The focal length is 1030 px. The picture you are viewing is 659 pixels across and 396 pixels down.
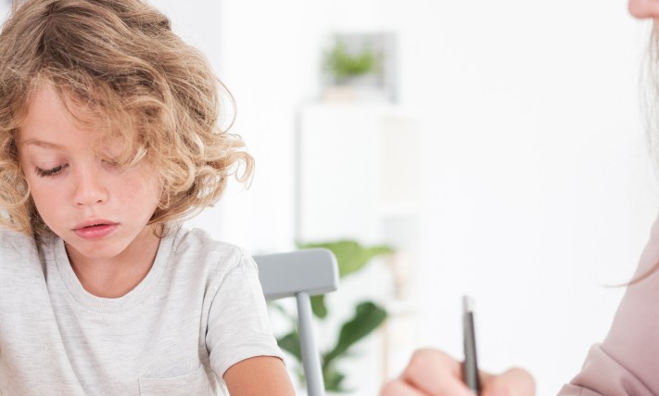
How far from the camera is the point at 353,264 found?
3313mm

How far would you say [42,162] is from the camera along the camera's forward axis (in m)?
1.16

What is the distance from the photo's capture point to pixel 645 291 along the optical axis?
1.02 meters

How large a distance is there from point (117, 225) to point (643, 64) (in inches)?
23.6

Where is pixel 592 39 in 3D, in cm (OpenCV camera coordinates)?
(120, -72, 470)

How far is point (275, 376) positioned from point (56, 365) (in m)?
0.29

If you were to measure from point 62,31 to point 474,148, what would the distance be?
12.7 feet

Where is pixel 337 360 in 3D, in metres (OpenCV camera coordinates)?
(0.03, 0.55, 3.51)

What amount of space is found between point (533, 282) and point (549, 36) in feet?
3.76

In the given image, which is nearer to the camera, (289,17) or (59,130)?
(59,130)

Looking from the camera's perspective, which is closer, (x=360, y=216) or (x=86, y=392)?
(x=86, y=392)

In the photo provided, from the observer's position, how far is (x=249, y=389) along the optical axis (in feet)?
3.69

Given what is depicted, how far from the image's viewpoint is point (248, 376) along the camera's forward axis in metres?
1.14

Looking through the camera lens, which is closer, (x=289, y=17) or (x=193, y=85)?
(x=193, y=85)

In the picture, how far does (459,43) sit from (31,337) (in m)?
3.94

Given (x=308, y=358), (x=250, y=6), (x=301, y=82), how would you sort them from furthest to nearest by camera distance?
(x=301, y=82) > (x=250, y=6) > (x=308, y=358)

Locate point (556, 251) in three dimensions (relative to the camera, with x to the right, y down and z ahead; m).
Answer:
(1.05, 0.25, 4.79)

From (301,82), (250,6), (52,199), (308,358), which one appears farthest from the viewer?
(301,82)

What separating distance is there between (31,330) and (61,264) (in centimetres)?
9

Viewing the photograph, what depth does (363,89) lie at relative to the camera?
14.6 ft

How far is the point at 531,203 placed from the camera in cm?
484

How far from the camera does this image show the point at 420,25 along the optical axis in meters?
5.04

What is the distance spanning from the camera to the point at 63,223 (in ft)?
3.75
